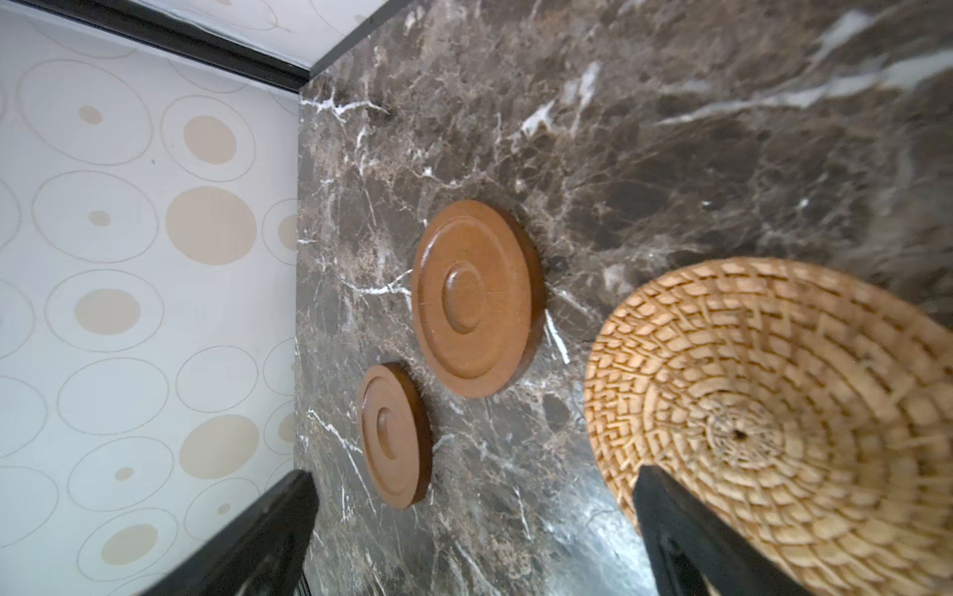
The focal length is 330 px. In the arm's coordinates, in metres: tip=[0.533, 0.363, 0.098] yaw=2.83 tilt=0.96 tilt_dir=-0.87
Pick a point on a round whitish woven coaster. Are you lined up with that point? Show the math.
Round whitish woven coaster: pixel (769, 375)
Spot straight below the gripper: (602, 422)
Offset right in the image ≈ 0.053 m
Offset up in the image ≈ 0.028 m
Image right, in the arm's axes = (cos(yaw), sin(yaw)) = (cos(2.83), sin(2.83)) = (-0.952, 0.307)
Image up, in the arm's axes = (-sin(yaw), cos(yaw)) = (-0.307, -0.952)
Move = offset right * image right + offset up * image up = 0.053 * (-0.952, 0.307) + 0.028 * (-0.307, -0.952) = (-0.059, -0.010) m
New position = tip + move = (0.533, 0.363) + (-0.059, -0.010) = (0.474, 0.353) m
Length of the move = sqrt((-0.059)^2 + (-0.010)^2) = 0.060 m
Lined up (within 0.02 m)? 0.060 >= 0.02, so no
